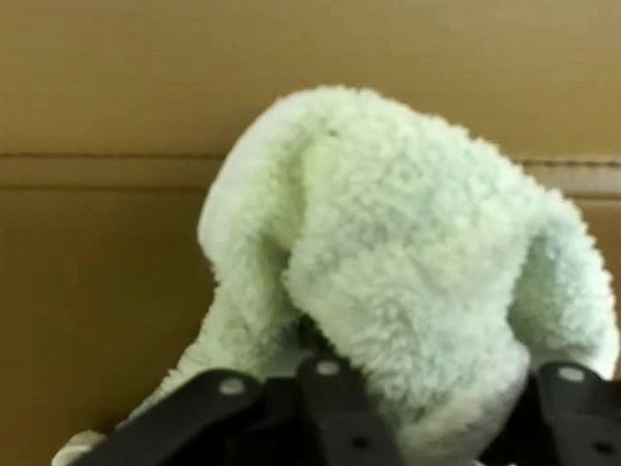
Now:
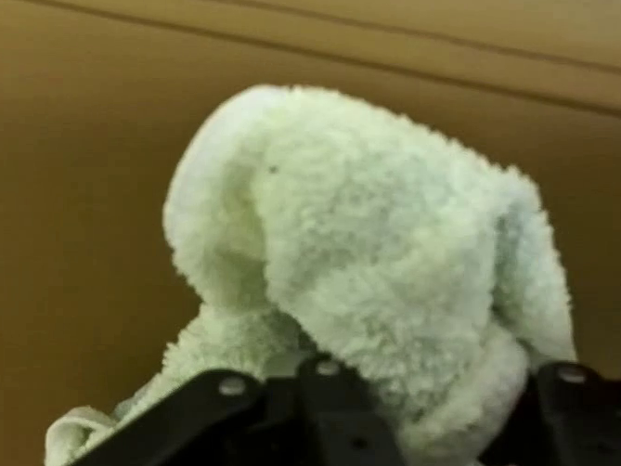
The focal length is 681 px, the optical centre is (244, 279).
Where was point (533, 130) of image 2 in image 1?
hidden
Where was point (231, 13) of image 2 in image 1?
[129, 166]
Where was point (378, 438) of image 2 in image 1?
on the gripper
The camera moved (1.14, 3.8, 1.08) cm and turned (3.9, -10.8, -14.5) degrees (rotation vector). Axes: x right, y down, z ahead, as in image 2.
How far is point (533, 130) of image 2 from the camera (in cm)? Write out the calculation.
In image 1: hidden, so can't triangulate
Estimated depth ~ 13.1 cm
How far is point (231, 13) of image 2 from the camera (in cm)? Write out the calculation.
In image 1: (129, 166)
Lens distortion: small
Corrected for the turn = (129, 166) rotated by (-3.9, 10.8, 14.5) degrees = (283, 205)
Parallax in y = 205 - 13 = 192 px
Pixels from centre = 205 - 279 = -74 px
Depth = (focal length * move down - pixels from centre * move ahead) / parallax = (681 * 3.8 - (-74) * 1.08) / 192 = (2587.8 - (-79.92)) / 192 = 2667.72 / 192 = 13.9 cm
